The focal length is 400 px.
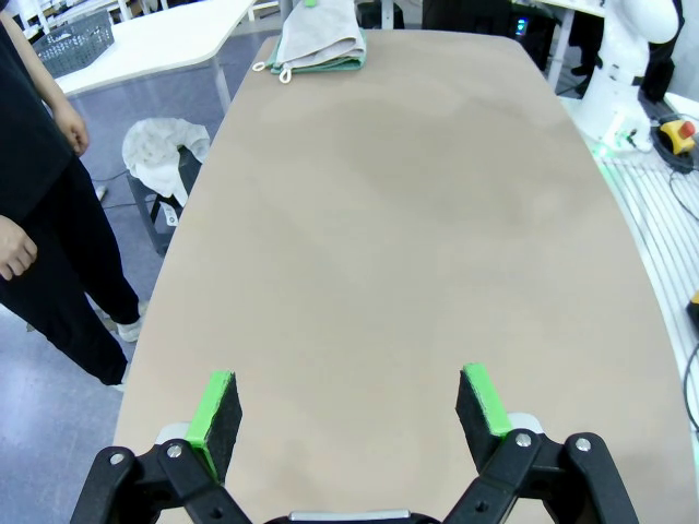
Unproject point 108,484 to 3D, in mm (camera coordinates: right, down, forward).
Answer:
(-58, 52, 73)

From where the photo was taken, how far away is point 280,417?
1.096ft

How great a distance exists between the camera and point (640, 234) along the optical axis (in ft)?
1.988

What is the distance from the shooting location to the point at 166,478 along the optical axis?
8.5cm

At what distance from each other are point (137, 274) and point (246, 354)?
55.99 inches

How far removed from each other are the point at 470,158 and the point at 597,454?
49.6cm

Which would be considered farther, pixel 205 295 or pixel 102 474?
pixel 205 295

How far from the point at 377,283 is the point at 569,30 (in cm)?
186.8

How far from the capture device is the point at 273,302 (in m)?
0.403

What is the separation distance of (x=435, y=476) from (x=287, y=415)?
0.140 metres

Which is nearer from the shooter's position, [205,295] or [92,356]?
[205,295]

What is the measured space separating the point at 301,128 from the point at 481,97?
0.313 meters

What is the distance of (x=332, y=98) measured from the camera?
2.042 feet

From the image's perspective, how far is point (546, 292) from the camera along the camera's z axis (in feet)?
1.290

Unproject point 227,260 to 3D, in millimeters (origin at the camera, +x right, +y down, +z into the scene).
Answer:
(-138, -10, 439)

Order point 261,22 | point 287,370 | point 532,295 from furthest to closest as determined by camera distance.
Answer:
point 261,22
point 532,295
point 287,370

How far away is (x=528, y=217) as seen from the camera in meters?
0.453

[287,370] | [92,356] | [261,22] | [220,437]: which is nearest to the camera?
[220,437]

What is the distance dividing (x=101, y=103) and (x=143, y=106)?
56.1 cm

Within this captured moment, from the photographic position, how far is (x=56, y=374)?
1.274 meters

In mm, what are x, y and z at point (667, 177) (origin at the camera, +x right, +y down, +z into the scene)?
(752, -216, 698)

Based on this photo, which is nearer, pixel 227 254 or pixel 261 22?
pixel 227 254

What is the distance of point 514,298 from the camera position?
15.39 inches
